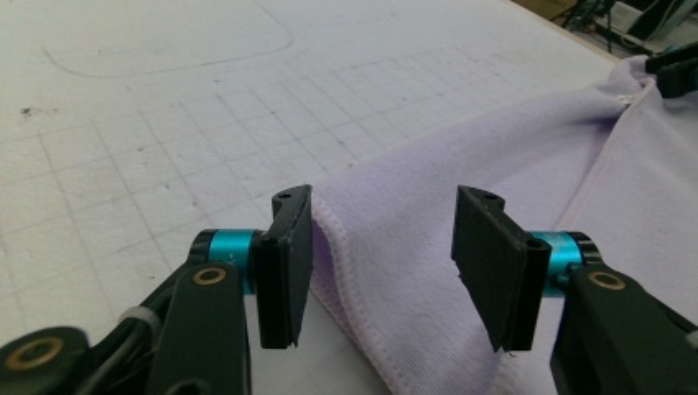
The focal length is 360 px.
The surface at [55, 71] — depth in cm? Format: JSON
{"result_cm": 17.7}
Is the surface at [282, 293] more than 17 centimeters from where the picture was taken? Format: JSON
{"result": false}
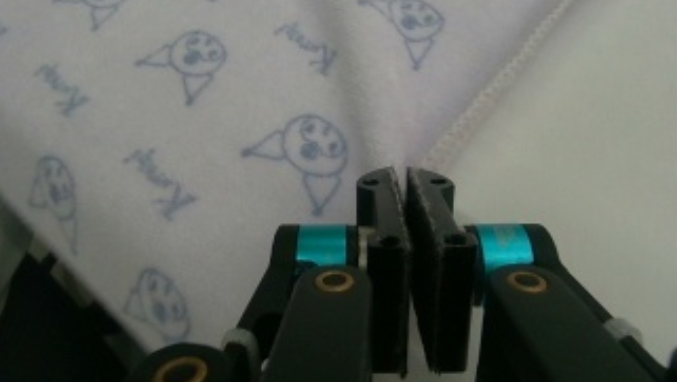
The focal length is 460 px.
The surface at [91, 53] — depth in cm? Format: JSON
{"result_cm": 16.7}
Is the surface at [245, 247] more than 6 centimeters from where the picture was taken? Format: JSON
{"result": true}
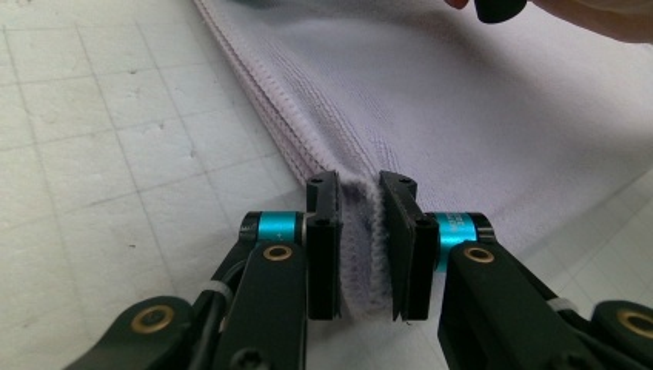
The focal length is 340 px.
The surface at [616, 245] — depth in cm? Format: JSON
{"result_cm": 16.2}
Is the surface at [575, 117] more than 16 centimeters from where the picture was taken? Format: JSON
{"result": true}
